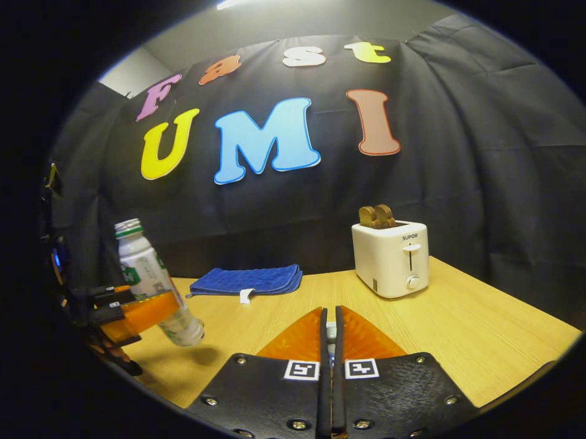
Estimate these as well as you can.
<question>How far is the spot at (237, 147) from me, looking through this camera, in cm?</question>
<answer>Approximately 61 centimeters</answer>
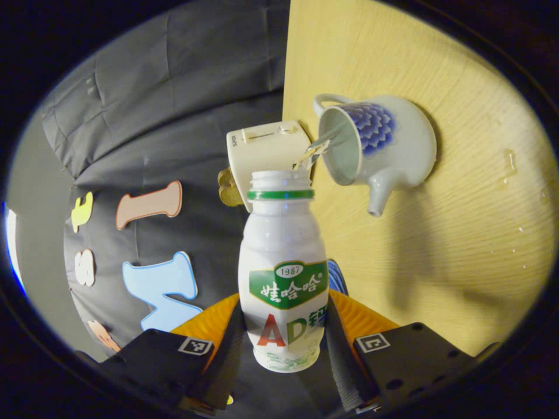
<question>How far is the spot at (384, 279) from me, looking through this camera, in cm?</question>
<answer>Approximately 22 centimeters</answer>
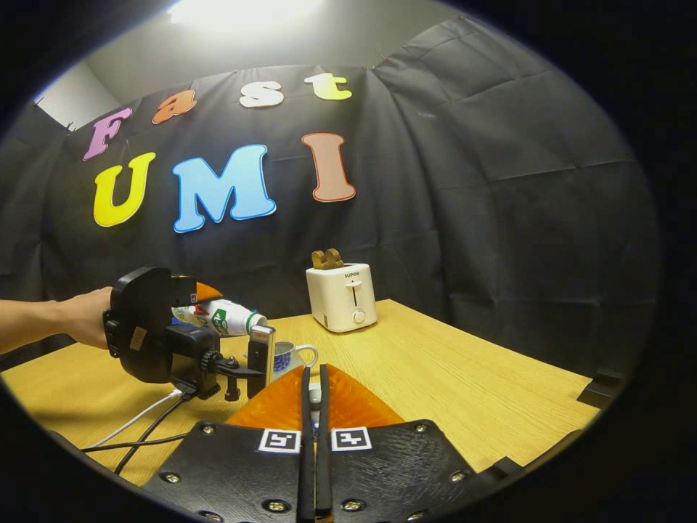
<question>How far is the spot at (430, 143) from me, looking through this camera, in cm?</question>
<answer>Approximately 69 centimeters</answer>
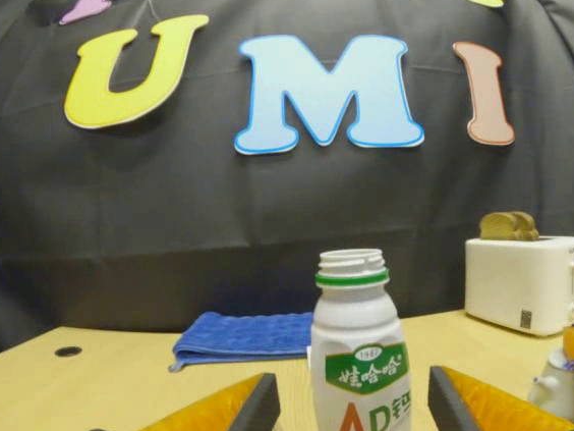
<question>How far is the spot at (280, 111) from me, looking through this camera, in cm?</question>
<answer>Approximately 61 centimeters</answer>
